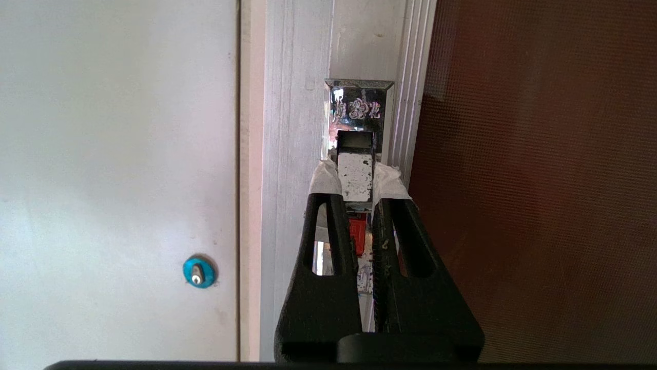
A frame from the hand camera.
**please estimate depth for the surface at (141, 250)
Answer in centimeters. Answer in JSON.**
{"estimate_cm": 44.9}

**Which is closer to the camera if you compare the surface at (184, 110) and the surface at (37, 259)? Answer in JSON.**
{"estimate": "surface at (184, 110)"}

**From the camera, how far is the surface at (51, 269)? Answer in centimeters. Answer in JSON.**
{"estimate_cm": 47.9}

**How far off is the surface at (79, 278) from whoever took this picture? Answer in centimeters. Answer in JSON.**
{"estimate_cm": 47.8}

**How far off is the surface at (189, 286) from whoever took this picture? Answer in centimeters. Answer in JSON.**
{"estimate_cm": 45.6}

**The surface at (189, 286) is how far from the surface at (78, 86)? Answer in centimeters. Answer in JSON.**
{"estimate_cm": 28.7}

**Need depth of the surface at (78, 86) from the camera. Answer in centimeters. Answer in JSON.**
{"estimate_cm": 39.0}

